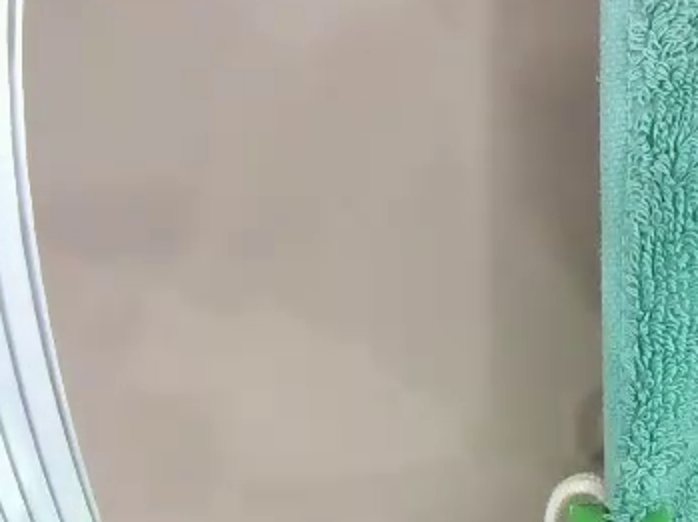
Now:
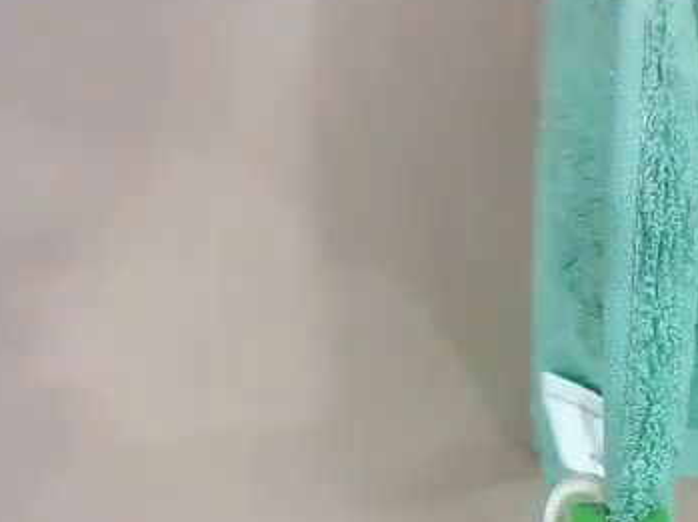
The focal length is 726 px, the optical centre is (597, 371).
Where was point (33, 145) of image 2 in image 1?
[247, 136]
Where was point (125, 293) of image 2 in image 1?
[398, 341]
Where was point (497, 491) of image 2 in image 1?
out of view
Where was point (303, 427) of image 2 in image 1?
hidden
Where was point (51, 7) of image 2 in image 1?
out of view
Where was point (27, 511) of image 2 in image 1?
out of view
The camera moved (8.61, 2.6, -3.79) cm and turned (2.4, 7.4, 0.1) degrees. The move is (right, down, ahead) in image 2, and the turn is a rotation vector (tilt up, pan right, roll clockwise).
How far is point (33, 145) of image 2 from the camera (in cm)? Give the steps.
In image 1: (247, 136)
Lens distortion: too large to triangulate
Depth by eye: about 18.2 cm
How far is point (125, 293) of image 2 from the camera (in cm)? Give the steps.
In image 1: (398, 341)
Lens distortion: too large to triangulate
Depth by eye: about 20.5 cm
